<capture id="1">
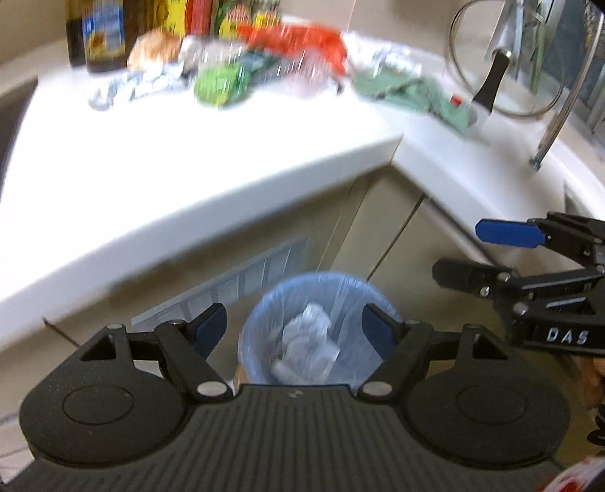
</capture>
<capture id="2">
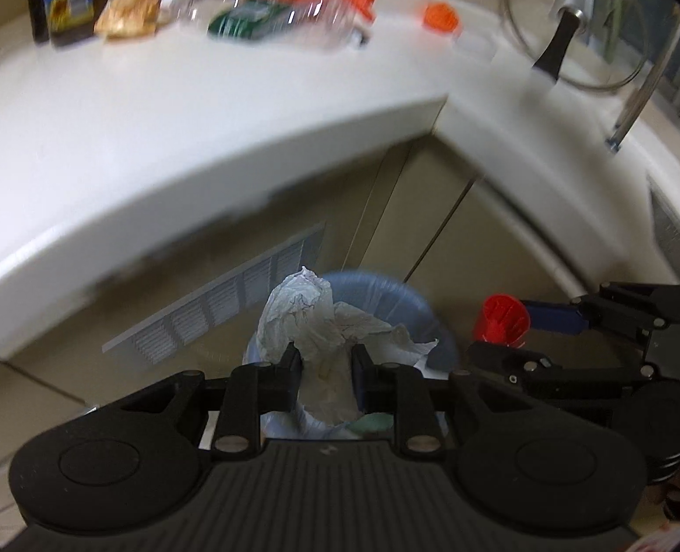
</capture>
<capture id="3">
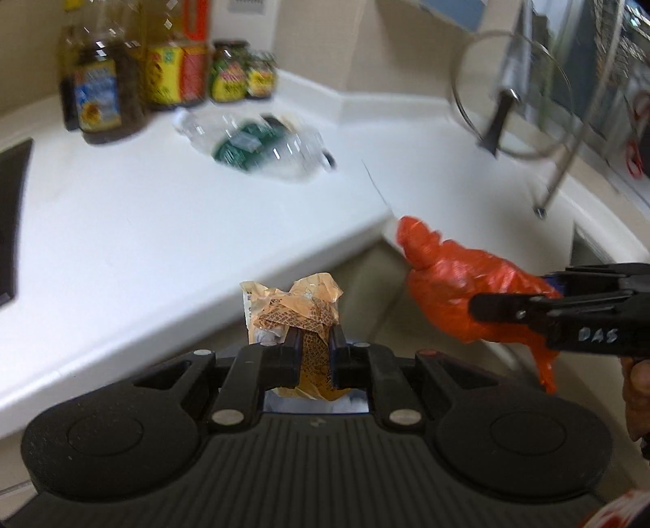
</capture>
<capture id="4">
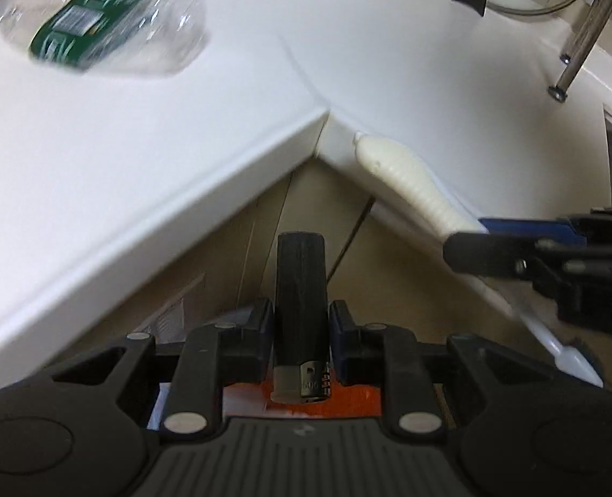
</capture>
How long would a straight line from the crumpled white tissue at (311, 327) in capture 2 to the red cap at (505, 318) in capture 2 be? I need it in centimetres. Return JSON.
{"answer_cm": 13.3}
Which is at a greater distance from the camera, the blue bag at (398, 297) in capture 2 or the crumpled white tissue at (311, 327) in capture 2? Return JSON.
{"answer": "blue bag"}
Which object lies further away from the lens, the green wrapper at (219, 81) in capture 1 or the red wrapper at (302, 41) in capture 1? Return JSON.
{"answer": "red wrapper"}
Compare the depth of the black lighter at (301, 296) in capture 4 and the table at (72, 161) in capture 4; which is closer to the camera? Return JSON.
{"answer": "black lighter"}
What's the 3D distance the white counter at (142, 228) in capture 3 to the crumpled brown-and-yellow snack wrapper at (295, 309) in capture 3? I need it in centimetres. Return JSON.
{"answer_cm": 18.5}
